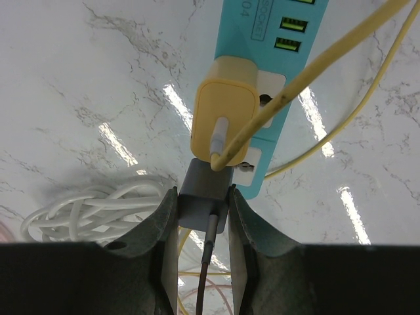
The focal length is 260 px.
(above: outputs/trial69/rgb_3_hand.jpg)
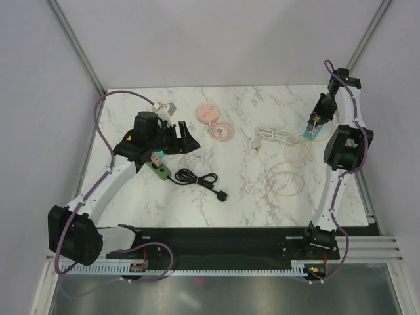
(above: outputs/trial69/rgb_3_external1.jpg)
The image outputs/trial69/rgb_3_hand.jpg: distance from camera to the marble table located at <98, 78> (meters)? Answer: 0.193 m
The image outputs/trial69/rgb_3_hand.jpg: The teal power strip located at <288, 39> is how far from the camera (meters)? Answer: 0.132 m
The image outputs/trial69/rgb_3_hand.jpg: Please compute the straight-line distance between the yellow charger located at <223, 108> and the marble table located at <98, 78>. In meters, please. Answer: 0.124 m
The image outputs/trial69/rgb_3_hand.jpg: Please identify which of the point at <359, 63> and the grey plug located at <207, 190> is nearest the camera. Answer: the grey plug located at <207, 190>
